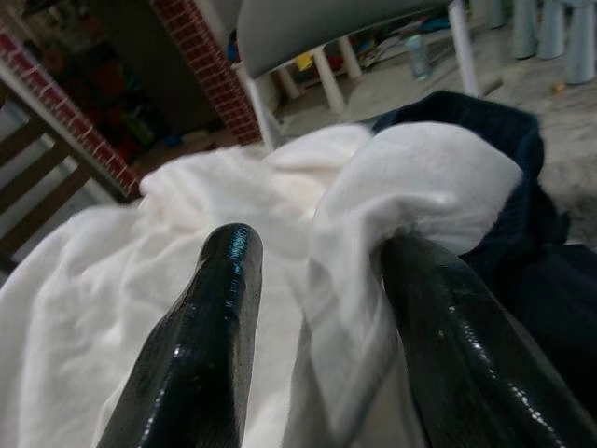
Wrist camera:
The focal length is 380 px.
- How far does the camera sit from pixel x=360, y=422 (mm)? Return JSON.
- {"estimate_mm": 80}
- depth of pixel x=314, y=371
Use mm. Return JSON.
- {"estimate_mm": 88}
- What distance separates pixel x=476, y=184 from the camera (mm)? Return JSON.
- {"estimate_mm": 100}
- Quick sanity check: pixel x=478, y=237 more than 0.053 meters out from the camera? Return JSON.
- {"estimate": true}
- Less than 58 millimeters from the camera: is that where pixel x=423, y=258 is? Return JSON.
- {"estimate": false}
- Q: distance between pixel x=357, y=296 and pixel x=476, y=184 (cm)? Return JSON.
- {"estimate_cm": 4.5}
